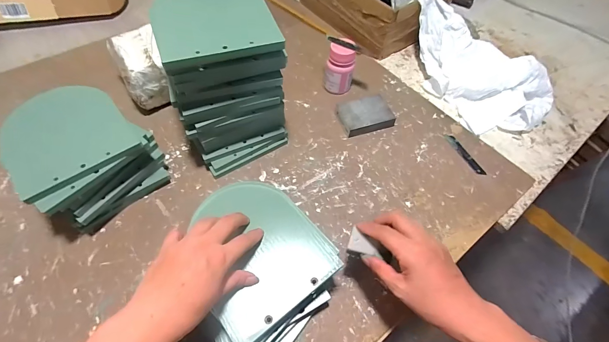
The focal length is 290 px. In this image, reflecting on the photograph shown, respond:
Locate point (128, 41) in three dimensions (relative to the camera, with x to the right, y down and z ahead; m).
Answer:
(-0.314, -0.231, 0.524)

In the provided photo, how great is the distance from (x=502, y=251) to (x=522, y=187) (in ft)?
3.751

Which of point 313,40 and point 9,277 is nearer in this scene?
point 9,277

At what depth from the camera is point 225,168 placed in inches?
20.00

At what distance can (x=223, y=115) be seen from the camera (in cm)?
43.7

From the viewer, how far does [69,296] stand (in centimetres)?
40.1

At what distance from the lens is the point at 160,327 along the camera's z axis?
230 mm

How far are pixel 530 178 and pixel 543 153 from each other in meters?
0.093

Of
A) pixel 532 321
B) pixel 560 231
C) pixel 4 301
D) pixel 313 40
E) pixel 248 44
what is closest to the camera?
pixel 248 44

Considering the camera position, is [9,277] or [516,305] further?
[516,305]

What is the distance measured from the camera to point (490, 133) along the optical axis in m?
0.617

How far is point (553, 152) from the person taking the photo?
1.960ft

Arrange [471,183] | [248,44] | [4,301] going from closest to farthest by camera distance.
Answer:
[248,44] < [4,301] < [471,183]

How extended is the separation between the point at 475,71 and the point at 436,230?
401 mm

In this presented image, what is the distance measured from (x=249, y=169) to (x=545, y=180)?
553mm

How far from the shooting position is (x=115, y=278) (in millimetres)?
416

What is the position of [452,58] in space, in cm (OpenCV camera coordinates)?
(33.5, -25.5, 66.6)

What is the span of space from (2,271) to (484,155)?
802 millimetres

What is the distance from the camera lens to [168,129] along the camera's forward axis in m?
0.556

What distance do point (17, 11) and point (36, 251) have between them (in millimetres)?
579

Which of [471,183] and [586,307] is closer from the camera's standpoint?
[471,183]

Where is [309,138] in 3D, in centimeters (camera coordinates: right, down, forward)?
(0.9, -6.3, 56.3)

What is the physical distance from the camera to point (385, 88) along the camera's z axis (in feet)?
2.150
